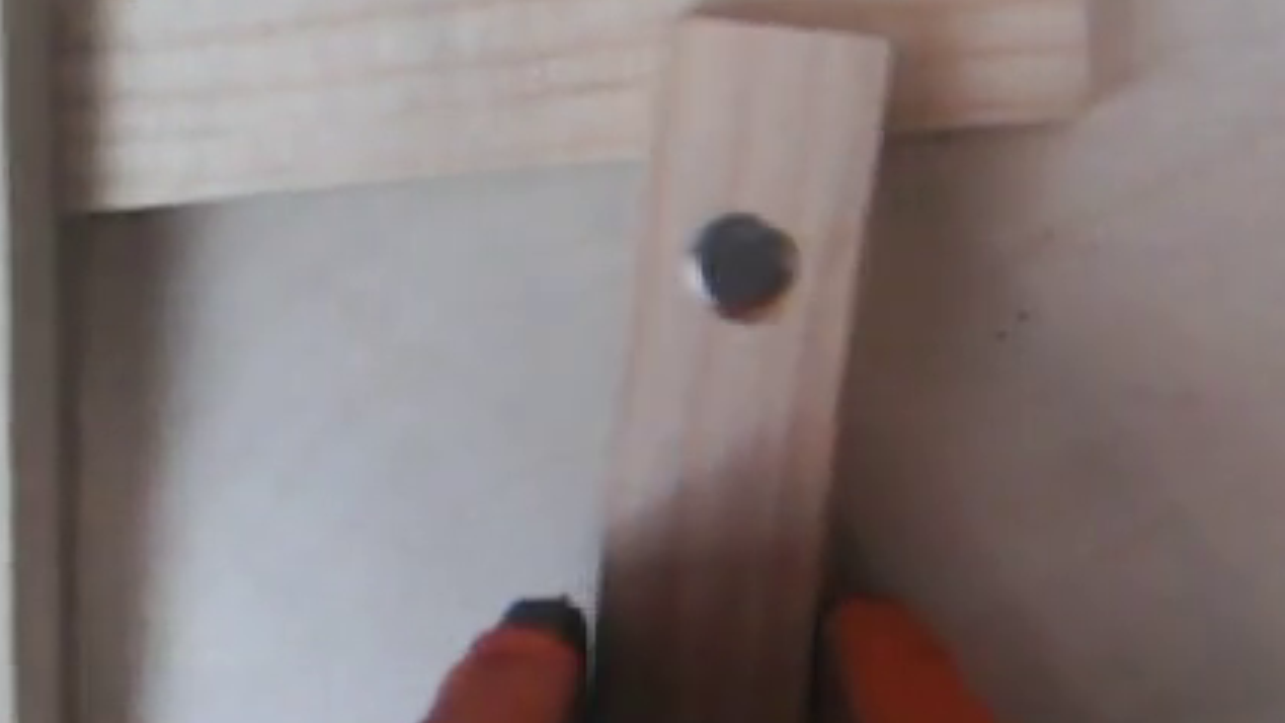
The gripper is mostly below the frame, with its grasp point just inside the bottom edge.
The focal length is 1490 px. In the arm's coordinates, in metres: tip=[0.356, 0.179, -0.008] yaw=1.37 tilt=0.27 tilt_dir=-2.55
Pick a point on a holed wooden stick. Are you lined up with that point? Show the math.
Holed wooden stick: at (739, 402)
Going straight down, the gripper lands at: (709, 710)
Offset right in the image: about 0.004 m
Offset up in the image: about 0.027 m
Image right, in the arm's axes = (cos(yaw), sin(yaw)) = (cos(1.37), sin(1.37)) = (0.199, 0.980)
Image up, in the arm's axes = (-sin(yaw), cos(yaw)) = (-0.980, 0.199)
Move = offset right * image right + offset up * image up = 0.004 * (0.199, 0.980) + 0.027 * (-0.980, 0.199) = (-0.026, 0.009) m
Target = tip + move = (0.356, 0.179) + (-0.026, 0.009) = (0.330, 0.188) m
Distance to move = sqrt((-0.026)^2 + 0.009^2) = 0.028 m
Lined up (within 0.02 m)? 0.028 >= 0.02, so no
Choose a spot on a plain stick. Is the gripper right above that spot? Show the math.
Plain stick: at (356, 74)
Going straight down, the gripper lands at: (709, 710)
Offset right in the image: about -0.029 m
Offset up in the image: about 0.049 m
Image right, in the arm's axes = (cos(yaw), sin(yaw)) = (cos(1.37), sin(1.37)) = (0.199, 0.980)
Image up, in the arm's axes = (-sin(yaw), cos(yaw)) = (-0.980, 0.199)
Move = offset right * image right + offset up * image up = -0.029 * (0.199, 0.980) + 0.049 * (-0.980, 0.199) = (-0.054, -0.019) m
Target = tip + move = (0.356, 0.179) + (-0.054, -0.019) = (0.302, 0.160) m
Distance to move = sqrt((-0.054)^2 + (-0.019)^2) = 0.057 m
Lined up (within 0.02 m)? 0.057 >= 0.02, so no
